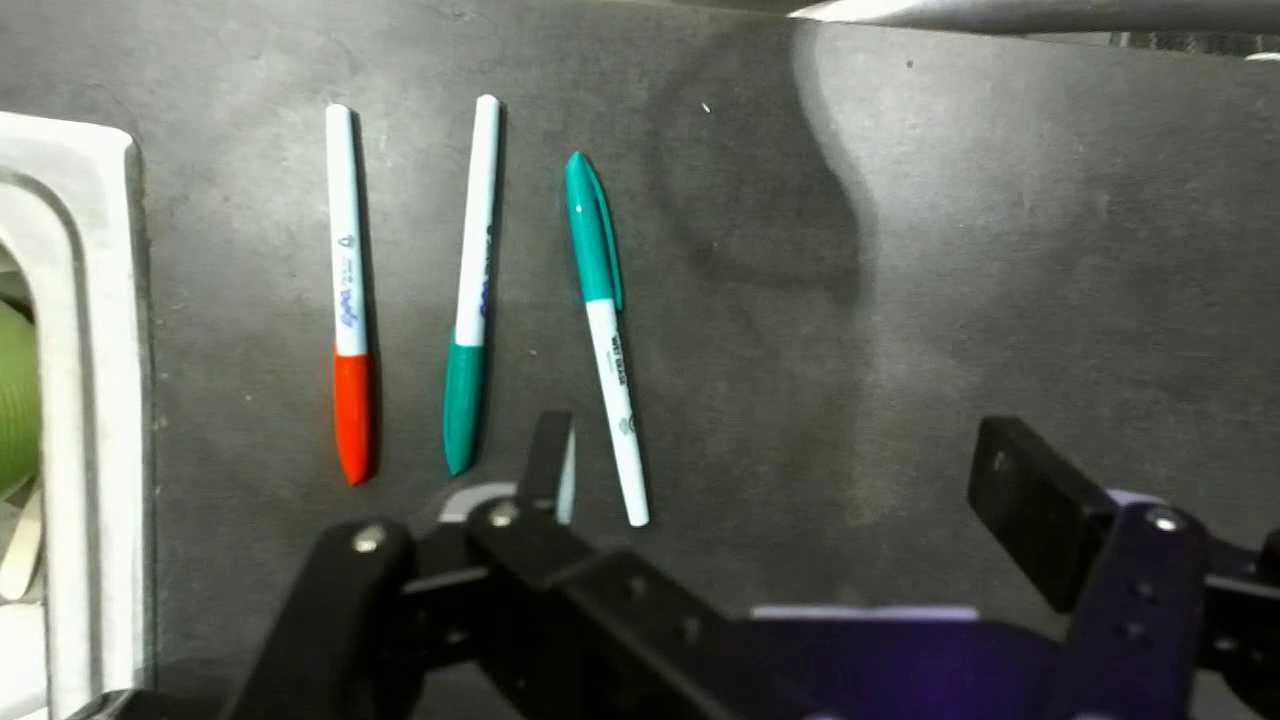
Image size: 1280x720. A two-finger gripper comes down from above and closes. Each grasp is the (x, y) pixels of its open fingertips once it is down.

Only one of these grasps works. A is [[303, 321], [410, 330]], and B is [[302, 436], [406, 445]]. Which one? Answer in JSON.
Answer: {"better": "A", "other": "off_balance"}

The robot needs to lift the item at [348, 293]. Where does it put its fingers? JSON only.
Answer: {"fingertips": [[315, 301], [395, 303]]}

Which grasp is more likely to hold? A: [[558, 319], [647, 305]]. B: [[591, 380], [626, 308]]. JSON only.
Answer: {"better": "A", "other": "slips"}

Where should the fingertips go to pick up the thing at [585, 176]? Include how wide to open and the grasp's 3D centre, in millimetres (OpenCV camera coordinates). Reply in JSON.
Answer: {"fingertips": [[568, 350], [649, 339]], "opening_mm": 31, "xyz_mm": [-13, -6, 282]}

